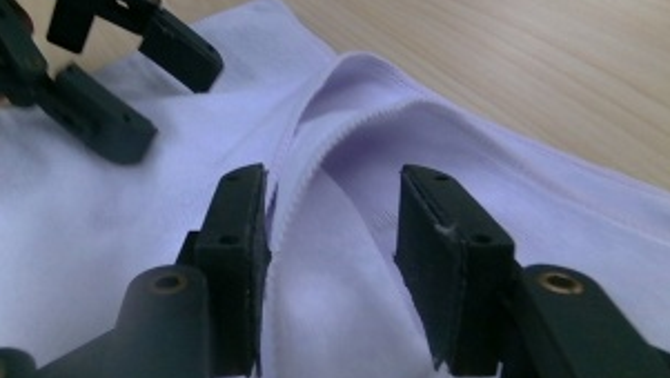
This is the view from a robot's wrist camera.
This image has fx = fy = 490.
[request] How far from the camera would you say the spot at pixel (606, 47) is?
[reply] The distance between the lens and the spot at pixel (606, 47) is 0.249 metres.
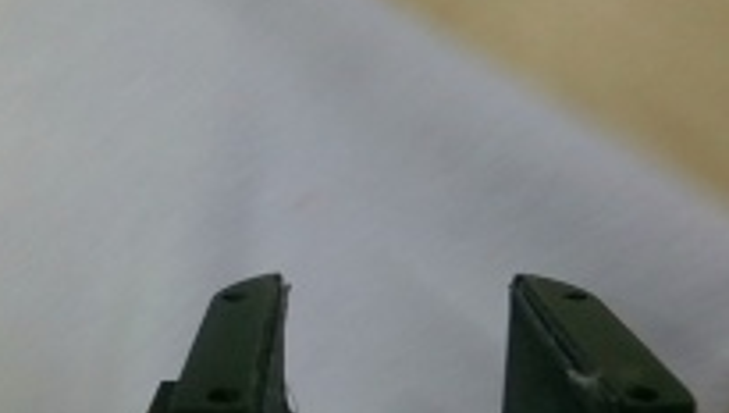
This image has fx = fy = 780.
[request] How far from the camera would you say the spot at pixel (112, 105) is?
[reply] The distance between the lens and the spot at pixel (112, 105) is 0.243 metres.
